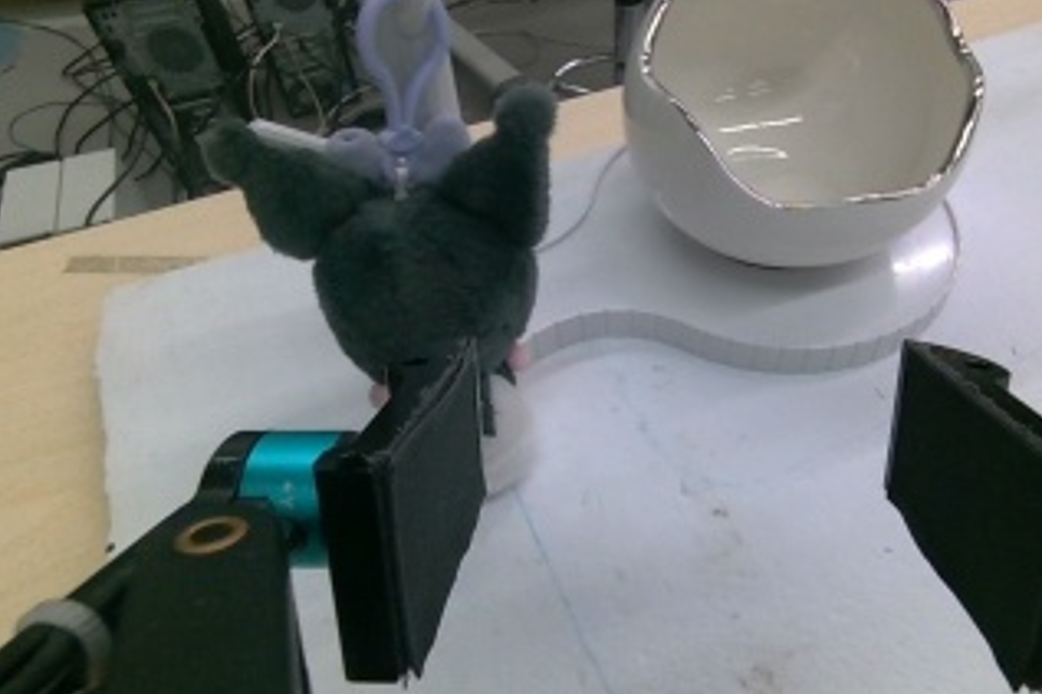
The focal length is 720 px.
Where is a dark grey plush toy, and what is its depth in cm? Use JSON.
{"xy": [425, 254], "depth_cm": 19.0}
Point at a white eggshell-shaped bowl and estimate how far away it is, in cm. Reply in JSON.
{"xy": [803, 83], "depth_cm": 32.3}
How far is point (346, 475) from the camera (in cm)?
7.0
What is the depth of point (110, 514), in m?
0.26
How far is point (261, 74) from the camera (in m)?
1.43
